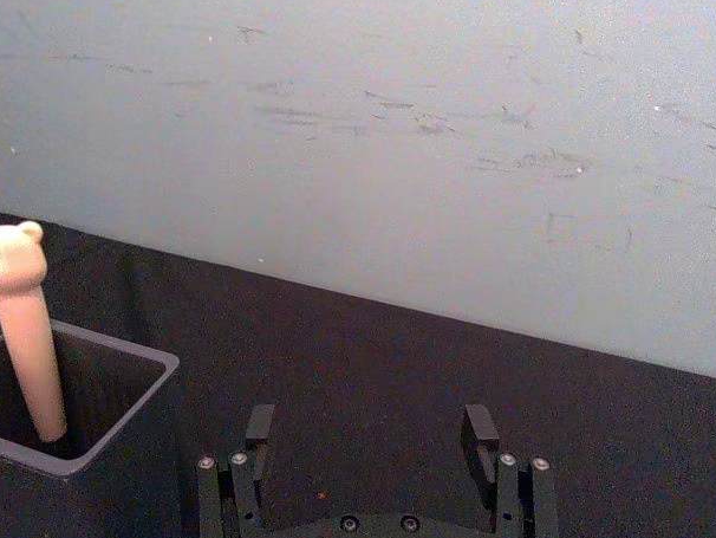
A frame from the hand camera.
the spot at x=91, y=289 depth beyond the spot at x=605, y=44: 79 mm
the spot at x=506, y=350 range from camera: 391 mm
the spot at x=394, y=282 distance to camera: 445 mm
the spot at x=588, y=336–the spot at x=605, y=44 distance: 242 mm
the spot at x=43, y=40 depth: 421 mm
